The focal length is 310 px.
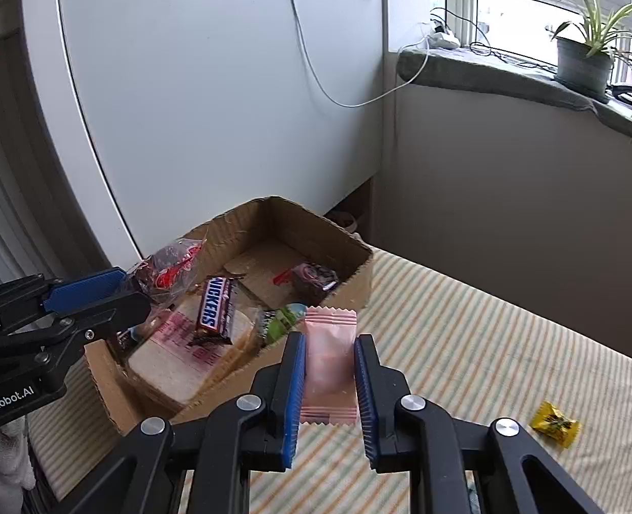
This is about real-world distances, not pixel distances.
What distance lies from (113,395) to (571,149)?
0.785 m

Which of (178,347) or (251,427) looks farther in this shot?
(178,347)

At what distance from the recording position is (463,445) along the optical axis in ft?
0.203

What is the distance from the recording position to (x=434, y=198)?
0.737 meters

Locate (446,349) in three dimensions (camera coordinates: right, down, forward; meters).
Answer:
(0.120, 0.085, 0.262)

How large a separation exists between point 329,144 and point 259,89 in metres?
0.217

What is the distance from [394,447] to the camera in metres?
0.065

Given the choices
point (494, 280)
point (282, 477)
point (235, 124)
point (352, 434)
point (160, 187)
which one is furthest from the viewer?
point (494, 280)

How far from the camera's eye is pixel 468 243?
0.735m

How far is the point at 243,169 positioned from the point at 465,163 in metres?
0.487

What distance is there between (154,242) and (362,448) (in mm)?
329

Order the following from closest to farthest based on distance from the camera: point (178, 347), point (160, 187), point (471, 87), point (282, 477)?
point (282, 477) → point (178, 347) → point (160, 187) → point (471, 87)

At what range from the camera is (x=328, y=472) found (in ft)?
0.630

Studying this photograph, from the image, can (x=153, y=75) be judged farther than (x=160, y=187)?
No

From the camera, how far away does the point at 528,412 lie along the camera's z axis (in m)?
0.201

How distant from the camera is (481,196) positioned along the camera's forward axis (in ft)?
2.115

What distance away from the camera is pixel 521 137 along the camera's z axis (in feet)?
1.663

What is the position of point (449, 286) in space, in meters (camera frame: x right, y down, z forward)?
(0.144, 0.032, 0.316)

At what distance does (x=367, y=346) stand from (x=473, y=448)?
0.175 feet

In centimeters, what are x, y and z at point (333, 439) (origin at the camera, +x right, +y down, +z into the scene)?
(1.3, 14.1, 21.3)

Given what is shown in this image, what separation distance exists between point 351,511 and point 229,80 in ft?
1.540

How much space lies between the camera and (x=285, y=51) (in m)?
0.398

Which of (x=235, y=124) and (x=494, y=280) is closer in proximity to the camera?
(x=235, y=124)
